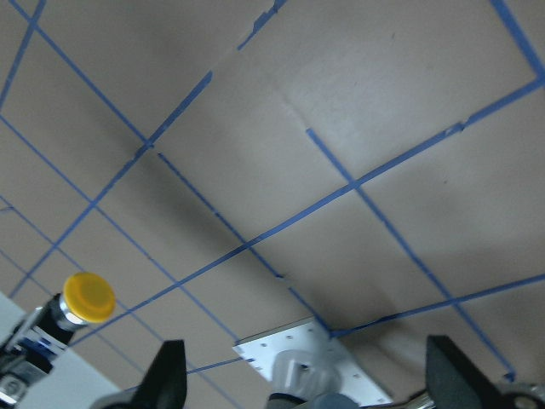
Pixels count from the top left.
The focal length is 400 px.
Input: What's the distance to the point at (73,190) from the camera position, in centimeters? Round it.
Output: ~80 centimeters
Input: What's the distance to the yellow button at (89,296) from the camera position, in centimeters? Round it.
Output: ~36 centimeters
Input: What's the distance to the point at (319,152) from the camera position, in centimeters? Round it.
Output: ~54 centimeters
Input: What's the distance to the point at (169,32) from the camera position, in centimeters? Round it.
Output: ~52 centimeters
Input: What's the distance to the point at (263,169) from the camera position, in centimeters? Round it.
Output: ~60 centimeters
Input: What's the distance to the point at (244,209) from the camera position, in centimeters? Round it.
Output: ~66 centimeters
